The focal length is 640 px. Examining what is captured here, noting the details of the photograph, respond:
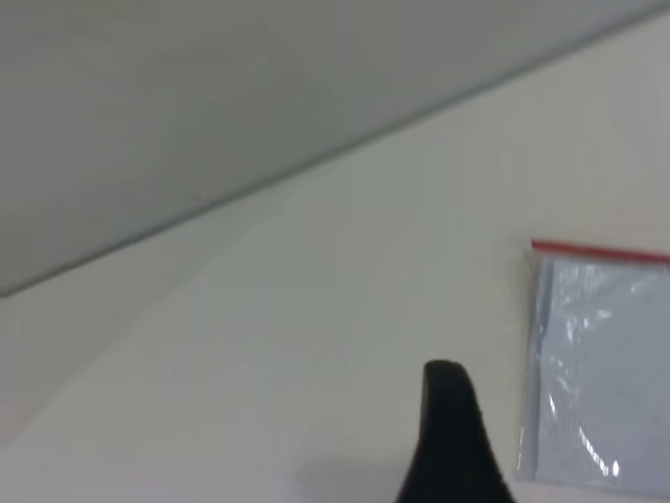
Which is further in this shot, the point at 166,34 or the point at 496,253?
the point at 496,253

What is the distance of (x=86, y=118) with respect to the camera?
1.751ft

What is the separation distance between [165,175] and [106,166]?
0.214 feet

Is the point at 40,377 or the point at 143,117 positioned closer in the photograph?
the point at 143,117

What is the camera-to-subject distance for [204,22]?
0.493 metres

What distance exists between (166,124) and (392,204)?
265 millimetres

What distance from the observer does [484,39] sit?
673mm

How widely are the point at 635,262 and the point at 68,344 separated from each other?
614 mm

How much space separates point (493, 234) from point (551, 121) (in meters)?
0.153

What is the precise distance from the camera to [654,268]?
2.197 feet

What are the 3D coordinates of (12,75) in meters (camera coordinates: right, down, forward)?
(-0.237, -0.131, 0.464)

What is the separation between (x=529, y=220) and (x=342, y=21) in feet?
0.982

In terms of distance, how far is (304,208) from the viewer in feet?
2.405

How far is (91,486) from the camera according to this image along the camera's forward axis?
66.0cm

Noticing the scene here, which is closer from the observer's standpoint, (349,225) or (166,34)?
(166,34)

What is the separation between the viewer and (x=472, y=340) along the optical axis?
670 mm

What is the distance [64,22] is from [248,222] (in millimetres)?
326

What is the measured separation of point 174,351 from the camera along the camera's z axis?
696mm

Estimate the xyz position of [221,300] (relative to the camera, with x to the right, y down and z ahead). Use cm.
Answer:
(-13.4, 4.5, 70.9)

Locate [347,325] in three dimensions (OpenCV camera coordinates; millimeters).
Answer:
(5, 71, 687)

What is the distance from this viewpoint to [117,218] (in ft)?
2.248
